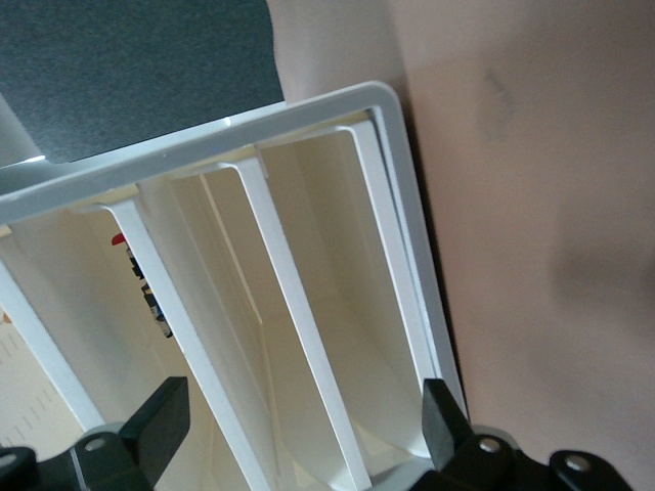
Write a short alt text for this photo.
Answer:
Two black gripper fingers reach toward a pale plastic unit with several long white strips across it.
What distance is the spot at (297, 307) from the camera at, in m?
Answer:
0.233
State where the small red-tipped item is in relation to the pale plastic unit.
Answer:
inside the unit
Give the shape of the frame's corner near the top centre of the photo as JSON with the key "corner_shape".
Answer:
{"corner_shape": "rounded"}
